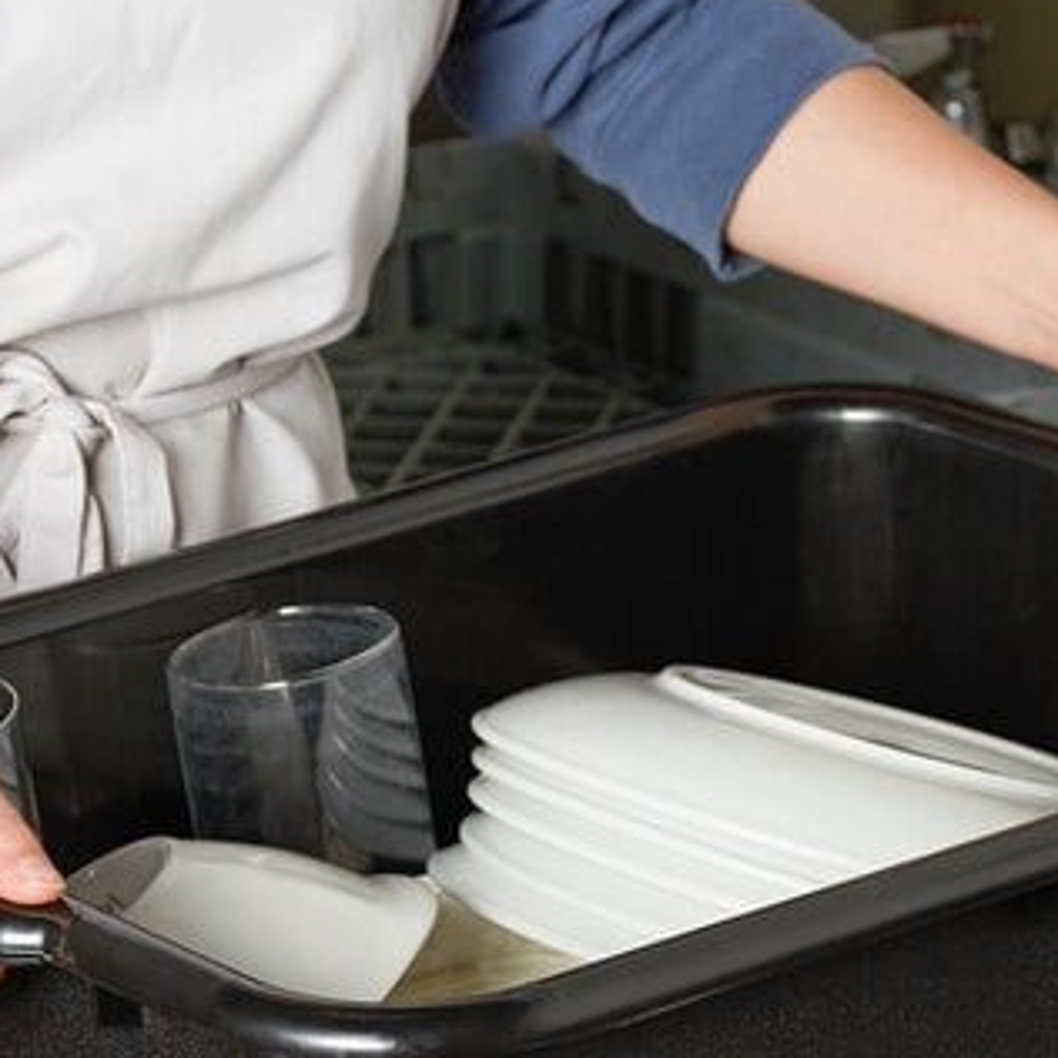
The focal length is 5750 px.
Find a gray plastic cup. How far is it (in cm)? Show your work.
Location: (303, 734)
Opposite edges: (202, 631), (423, 862)
Size in pixels = √((423 − 202)² + (862 − 631)²) = 320 px
Physical size ≈ 12.5 cm
Distance from the camera = focal length × physical size ÷ size in pixels = 5750 × 12.5 ÷ 320 = 224.6 cm
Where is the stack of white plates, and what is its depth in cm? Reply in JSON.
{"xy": [718, 798], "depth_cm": 213.8}
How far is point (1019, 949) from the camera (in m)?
2.007
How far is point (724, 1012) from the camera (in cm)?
193.5
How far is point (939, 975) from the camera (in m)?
1.992
